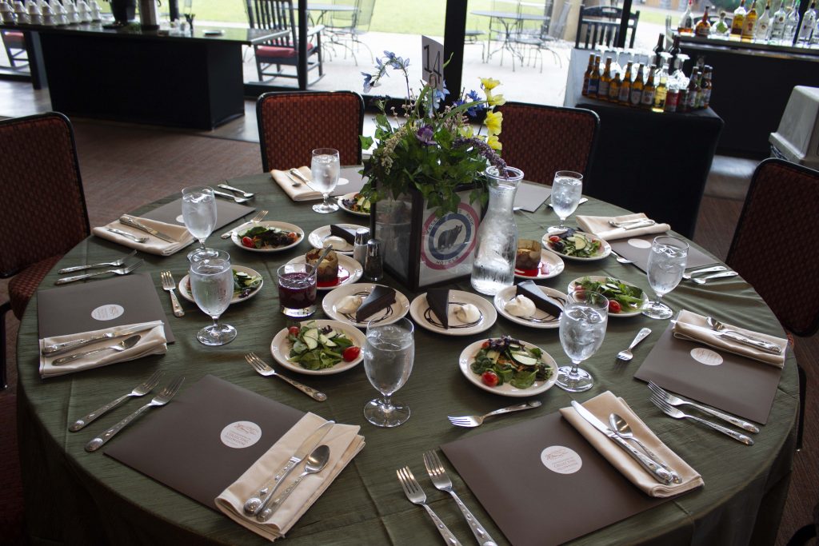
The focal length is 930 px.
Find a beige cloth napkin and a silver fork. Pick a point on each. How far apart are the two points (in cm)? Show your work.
Beige cloth napkin: pixel (624, 457), depth ≈ 130.1 cm
Silver fork: pixel (707, 423), depth ≈ 138.9 cm
Difference across the image ≈ 14.7 cm
Depth difference = 138.9 - 130.1 = 8.8 cm
Straight-line distance = sqrt(difference across the image^2 + depth difference^2) = sqrt(14.7^2 + 8.8^2) = 17.1 cm
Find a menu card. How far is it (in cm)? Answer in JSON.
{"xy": [205, 437], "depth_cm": 131.0}
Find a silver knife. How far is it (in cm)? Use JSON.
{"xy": [92, 340], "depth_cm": 148.9}
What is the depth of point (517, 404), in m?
1.421
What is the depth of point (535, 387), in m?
1.442
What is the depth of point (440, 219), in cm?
166.9
